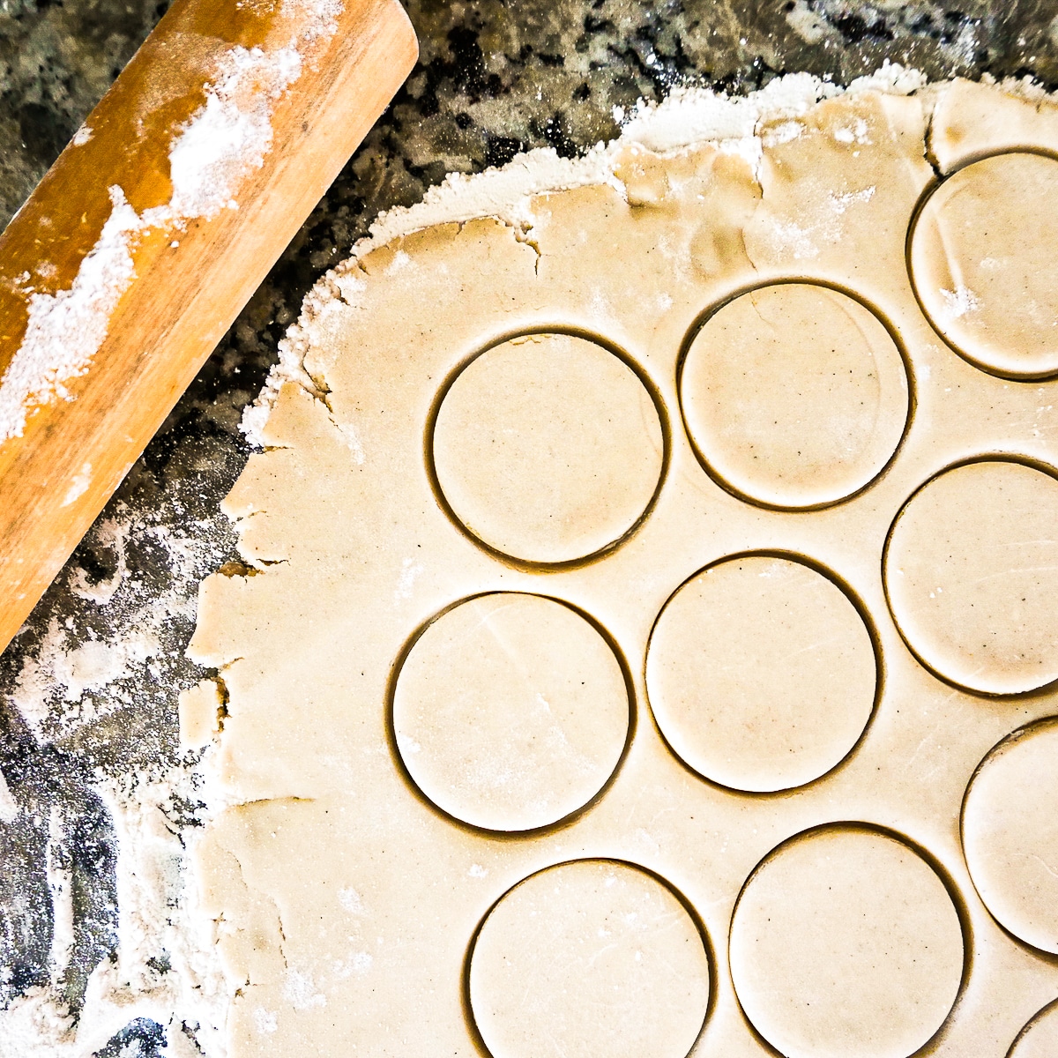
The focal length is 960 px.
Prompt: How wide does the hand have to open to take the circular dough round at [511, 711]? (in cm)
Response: ~6 cm.

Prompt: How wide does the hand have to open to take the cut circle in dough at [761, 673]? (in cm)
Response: ~6 cm.

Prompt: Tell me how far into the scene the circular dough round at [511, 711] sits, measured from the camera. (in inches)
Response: ~10 in.

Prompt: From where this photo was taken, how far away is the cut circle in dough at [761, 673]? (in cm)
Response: ~25 cm.

